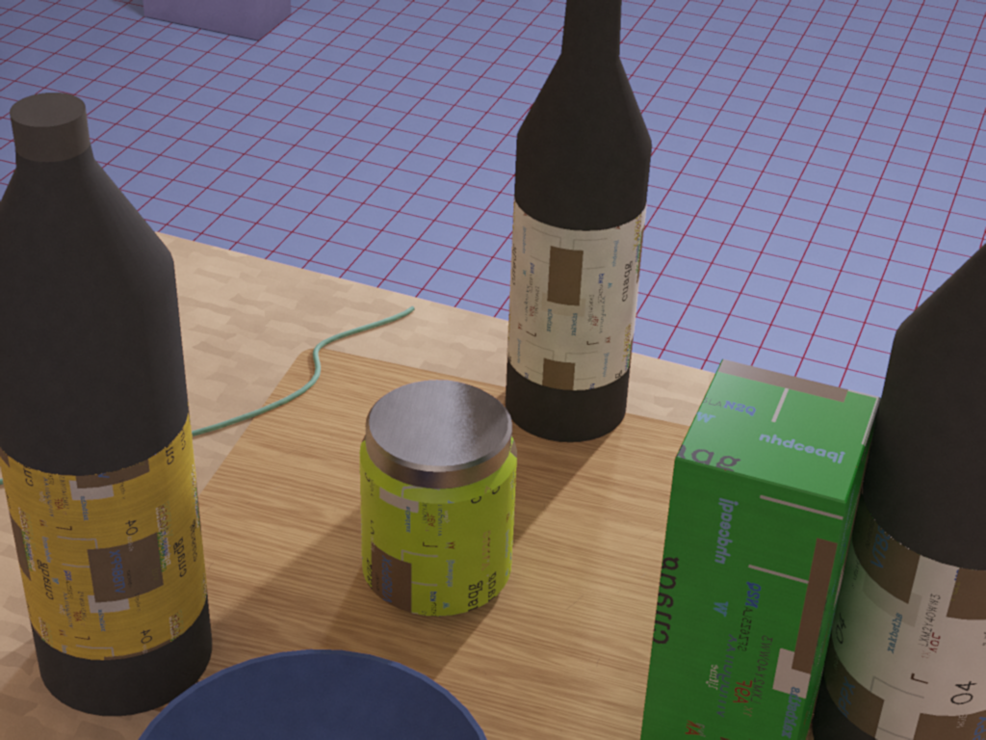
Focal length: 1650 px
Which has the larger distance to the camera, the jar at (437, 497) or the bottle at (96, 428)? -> the jar
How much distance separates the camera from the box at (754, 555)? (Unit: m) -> 0.685 m
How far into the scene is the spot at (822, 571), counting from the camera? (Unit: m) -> 0.676 m
